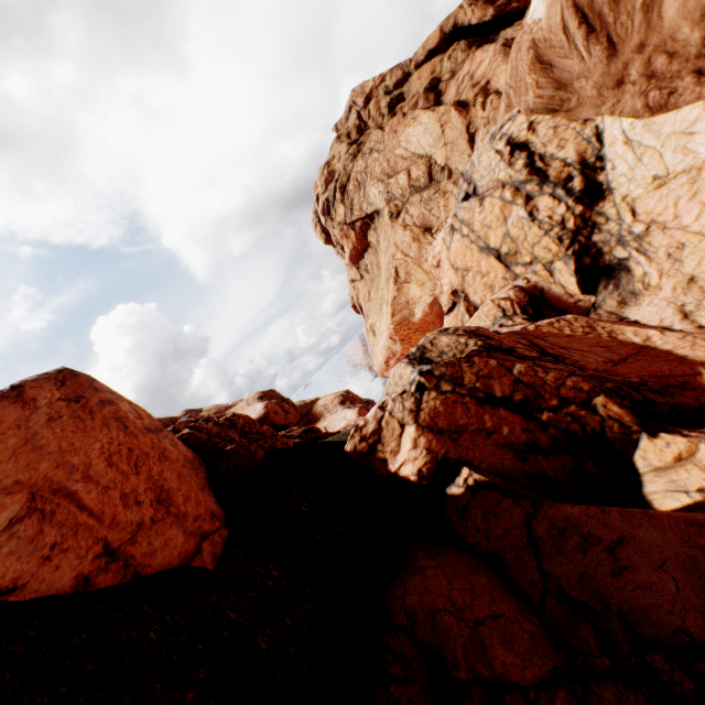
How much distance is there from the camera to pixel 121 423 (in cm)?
700

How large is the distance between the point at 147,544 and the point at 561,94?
1949 cm

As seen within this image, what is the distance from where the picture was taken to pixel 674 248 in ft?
36.0

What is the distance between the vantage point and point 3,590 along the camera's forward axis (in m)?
5.24

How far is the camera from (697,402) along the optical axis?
25.5ft

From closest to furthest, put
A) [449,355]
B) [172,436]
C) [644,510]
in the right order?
[644,510] → [172,436] → [449,355]

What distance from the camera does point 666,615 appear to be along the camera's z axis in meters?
4.00

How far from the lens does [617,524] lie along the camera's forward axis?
512 centimetres

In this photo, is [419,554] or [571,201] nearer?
[419,554]

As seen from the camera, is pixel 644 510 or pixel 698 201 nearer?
pixel 644 510

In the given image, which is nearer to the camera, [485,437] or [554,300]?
[485,437]

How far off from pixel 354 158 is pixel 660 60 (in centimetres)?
2678

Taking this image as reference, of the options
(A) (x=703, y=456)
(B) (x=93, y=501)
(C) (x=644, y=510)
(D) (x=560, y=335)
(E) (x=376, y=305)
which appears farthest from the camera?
(E) (x=376, y=305)

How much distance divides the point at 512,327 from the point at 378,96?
1285 inches

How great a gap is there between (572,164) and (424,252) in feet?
44.3

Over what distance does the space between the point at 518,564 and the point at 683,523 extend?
237 centimetres

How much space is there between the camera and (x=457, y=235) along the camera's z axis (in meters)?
18.6

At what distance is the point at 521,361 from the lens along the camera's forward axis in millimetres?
9195

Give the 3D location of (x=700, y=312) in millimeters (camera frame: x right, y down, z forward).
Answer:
(9752, -1128, 9891)

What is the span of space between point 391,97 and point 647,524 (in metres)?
38.8

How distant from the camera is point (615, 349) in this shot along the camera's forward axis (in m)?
10.1

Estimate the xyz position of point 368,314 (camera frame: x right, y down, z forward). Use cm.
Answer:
(164, -389, 3609)

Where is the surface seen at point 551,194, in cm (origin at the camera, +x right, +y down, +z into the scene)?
(800, -636, 1418)
